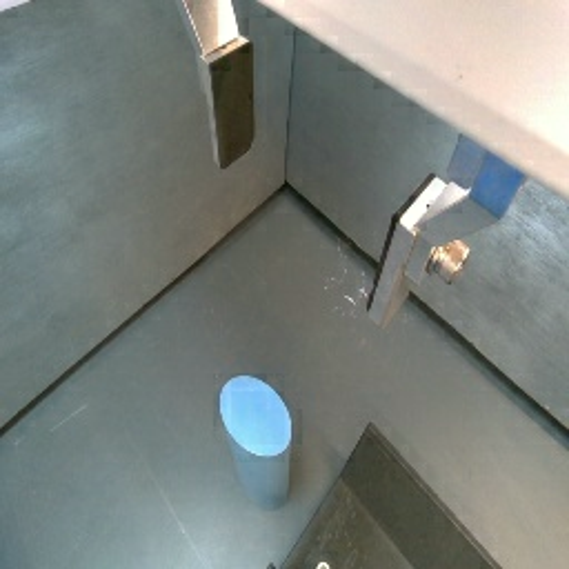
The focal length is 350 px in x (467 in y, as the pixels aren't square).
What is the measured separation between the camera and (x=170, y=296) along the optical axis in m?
0.345

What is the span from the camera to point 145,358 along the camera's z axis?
0.313m

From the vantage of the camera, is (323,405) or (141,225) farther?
(141,225)

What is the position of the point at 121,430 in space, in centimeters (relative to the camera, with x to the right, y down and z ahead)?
(-12.8, 8.8, 28.3)

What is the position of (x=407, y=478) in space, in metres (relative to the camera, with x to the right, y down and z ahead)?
(0.087, 0.097, 0.232)

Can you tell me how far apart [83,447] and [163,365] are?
77 millimetres

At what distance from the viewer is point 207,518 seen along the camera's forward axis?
0.253 m

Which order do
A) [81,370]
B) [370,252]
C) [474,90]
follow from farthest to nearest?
[370,252] → [81,370] → [474,90]

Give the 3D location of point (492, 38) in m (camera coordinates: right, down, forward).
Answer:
(0.040, -0.034, 0.064)

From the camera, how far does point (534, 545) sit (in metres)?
0.245

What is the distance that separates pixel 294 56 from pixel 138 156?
186 millimetres

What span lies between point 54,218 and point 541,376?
1.361 feet

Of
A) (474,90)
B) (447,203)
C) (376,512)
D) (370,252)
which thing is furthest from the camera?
(370,252)

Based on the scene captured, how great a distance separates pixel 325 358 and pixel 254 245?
12.3 centimetres

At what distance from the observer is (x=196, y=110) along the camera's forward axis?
350 millimetres

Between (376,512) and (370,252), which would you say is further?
(370,252)

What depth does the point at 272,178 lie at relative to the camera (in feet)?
1.314

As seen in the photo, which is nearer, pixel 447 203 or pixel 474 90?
pixel 474 90

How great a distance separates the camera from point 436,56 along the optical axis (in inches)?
2.65

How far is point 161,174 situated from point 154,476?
0.668 ft

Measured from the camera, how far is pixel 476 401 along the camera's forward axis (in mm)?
294

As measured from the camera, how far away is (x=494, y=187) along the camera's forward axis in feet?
0.268

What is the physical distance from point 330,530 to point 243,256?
0.209 m
